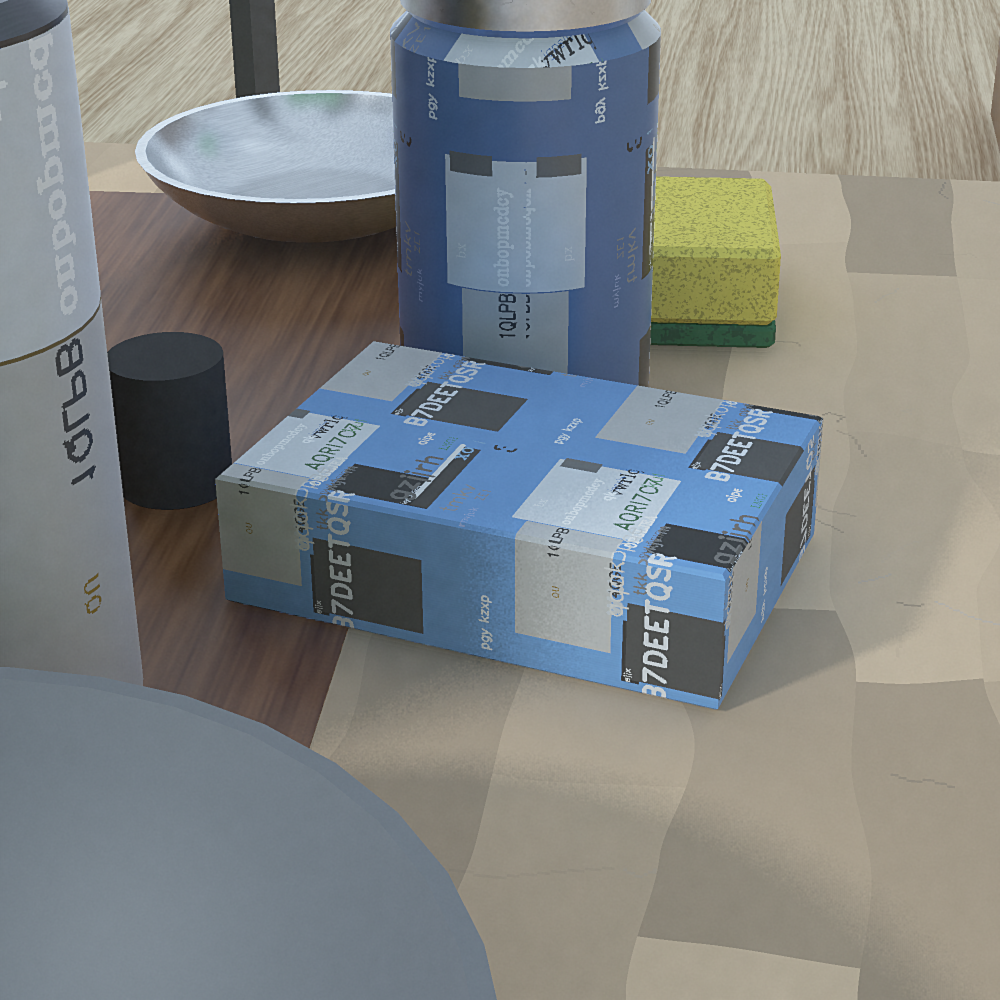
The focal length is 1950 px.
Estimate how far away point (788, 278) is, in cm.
54.5
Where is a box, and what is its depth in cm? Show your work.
Location: (527, 518)
Opposite edges: (224, 471), (795, 567)
Apparent span = sqrt((795 - 224)**2 + (567 - 471)**2) = 579 px
True span ~ 11.7 cm
Depth = focal length * true span / apparent span = 1950 * 11.7 / 579 = 39.4 cm
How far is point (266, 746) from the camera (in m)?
0.267
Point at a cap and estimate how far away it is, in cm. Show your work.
Location: (170, 418)
Opposite edges: (162, 332), (182, 508)
Apparent span = sqrt((182 - 162)**2 + (508 - 332)**2) = 177 px
True span ~ 4.0 cm
Depth = focal length * true span / apparent span = 1950 * 4.0 / 177 = 44.1 cm
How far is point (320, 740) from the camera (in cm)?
35.3
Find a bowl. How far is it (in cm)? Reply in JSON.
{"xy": [281, 164], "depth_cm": 61.4}
